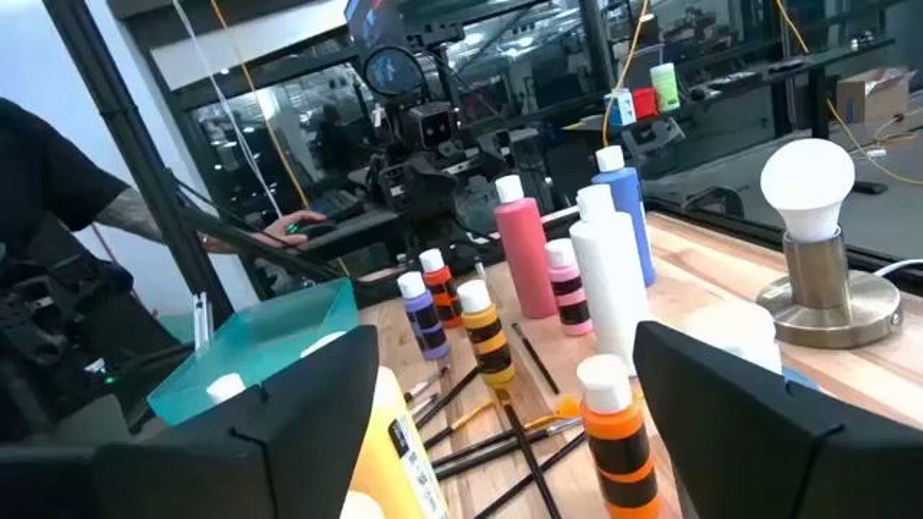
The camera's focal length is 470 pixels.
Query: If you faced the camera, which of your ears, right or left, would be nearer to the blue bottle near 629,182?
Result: left
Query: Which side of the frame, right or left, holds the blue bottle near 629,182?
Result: right
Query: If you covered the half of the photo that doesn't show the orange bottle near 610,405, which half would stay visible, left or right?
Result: right
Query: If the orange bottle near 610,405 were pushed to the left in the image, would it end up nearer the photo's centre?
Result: yes
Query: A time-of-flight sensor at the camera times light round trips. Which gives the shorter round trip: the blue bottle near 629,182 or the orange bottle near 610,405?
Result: the orange bottle
